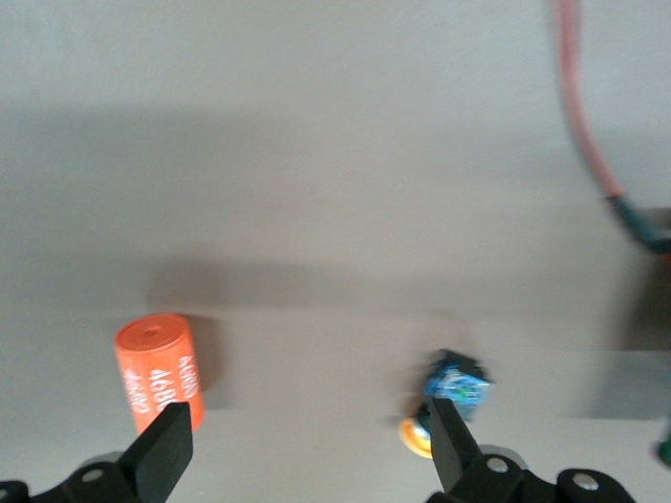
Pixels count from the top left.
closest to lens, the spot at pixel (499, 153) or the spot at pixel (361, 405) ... The spot at pixel (499, 153).
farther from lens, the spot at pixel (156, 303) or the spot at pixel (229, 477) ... The spot at pixel (229, 477).
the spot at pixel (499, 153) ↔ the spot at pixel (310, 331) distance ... 0.177 m.
